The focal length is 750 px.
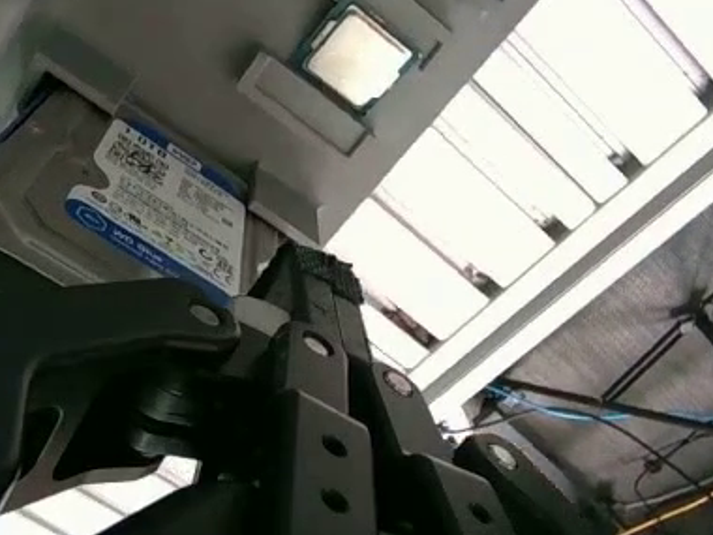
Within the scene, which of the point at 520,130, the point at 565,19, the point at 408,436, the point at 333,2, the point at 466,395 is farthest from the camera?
the point at 466,395

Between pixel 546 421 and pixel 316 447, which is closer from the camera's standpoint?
pixel 316 447

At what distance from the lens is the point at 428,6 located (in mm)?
295

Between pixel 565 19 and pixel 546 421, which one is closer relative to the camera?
pixel 565 19

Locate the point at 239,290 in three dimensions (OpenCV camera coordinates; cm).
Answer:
(-3.7, 0.7, 23.5)

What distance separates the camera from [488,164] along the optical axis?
0.34 metres

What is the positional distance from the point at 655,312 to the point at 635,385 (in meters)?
0.16

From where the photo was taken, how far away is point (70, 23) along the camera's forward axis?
286mm

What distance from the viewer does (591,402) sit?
4.298 ft

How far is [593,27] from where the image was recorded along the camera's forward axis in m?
0.32

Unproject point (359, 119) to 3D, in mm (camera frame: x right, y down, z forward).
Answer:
(0, -60, 311)

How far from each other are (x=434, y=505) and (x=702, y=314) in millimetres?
1404

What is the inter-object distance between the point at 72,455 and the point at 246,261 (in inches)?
6.21

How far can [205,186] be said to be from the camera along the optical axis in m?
0.28

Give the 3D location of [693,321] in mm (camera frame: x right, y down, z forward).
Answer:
(583, 99, 1376)

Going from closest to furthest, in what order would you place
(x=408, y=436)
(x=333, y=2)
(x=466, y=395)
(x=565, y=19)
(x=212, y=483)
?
1. (x=212, y=483)
2. (x=408, y=436)
3. (x=333, y=2)
4. (x=565, y=19)
5. (x=466, y=395)

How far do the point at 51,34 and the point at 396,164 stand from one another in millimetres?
151

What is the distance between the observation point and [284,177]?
32.2cm

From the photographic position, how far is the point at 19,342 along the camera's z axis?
0.08 metres

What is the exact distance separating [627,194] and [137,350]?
0.30 m

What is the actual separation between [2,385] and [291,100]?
0.784ft

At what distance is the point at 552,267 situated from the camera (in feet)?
1.20

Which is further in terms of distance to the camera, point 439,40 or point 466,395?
point 466,395
